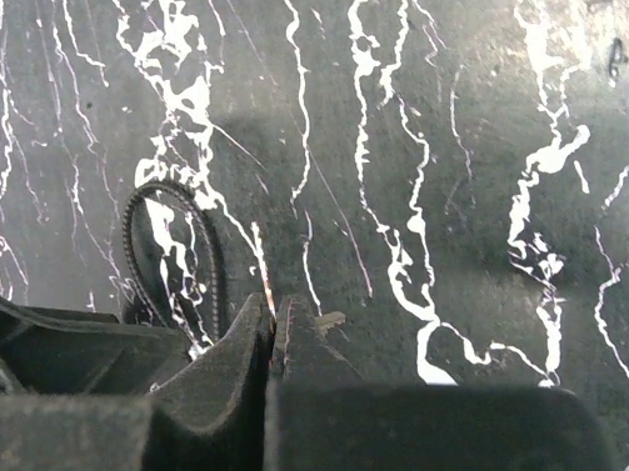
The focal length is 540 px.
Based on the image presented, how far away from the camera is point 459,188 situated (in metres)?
0.21

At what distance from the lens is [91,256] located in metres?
0.32

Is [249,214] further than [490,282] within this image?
Yes

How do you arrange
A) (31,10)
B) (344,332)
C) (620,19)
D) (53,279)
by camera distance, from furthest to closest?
(53,279) → (31,10) → (344,332) → (620,19)

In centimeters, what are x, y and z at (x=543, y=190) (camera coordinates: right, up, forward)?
(8.4, 1.6, 20.0)

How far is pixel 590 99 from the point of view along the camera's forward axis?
0.612 feet

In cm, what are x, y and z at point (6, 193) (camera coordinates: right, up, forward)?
(-20.0, 2.8, 34.8)

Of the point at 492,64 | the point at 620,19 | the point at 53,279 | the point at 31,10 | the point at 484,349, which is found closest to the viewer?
the point at 620,19

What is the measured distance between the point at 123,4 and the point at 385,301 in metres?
0.20

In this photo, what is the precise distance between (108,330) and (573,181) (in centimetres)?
19.7

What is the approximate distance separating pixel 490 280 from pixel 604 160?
0.197ft

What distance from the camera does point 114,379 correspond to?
0.24m

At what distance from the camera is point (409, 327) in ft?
0.78

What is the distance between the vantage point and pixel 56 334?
0.22 metres

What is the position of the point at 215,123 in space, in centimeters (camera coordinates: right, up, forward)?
(-4.7, 5.4, 26.0)

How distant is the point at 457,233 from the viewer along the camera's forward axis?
21.8 cm

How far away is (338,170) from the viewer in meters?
0.24

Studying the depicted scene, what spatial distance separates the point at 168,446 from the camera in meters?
0.04

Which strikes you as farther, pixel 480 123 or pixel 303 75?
pixel 303 75

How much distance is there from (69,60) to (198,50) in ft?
0.30

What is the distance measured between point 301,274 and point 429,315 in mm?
62

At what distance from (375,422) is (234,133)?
0.774 feet

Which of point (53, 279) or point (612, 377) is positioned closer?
point (612, 377)
